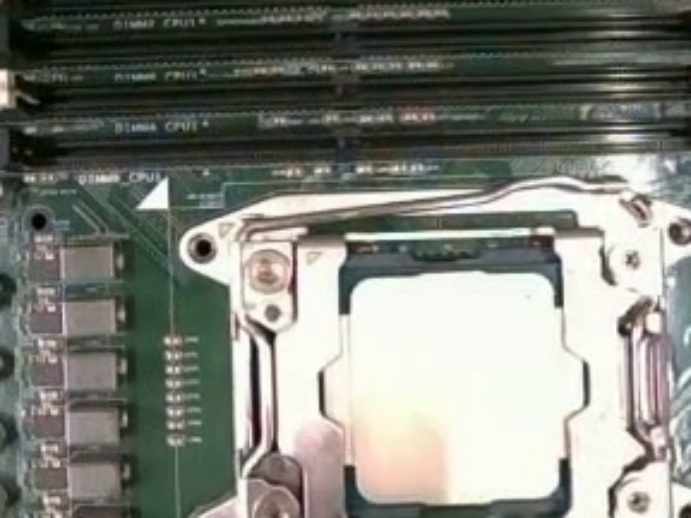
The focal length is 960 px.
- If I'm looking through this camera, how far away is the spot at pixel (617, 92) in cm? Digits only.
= 18.9
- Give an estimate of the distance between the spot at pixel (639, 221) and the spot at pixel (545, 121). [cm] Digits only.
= 2.7
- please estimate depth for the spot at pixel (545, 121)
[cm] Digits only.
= 18.8
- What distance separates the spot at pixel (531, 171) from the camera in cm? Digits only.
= 18.8
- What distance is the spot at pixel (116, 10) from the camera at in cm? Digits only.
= 18.1
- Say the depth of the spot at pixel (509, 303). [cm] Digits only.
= 18.1
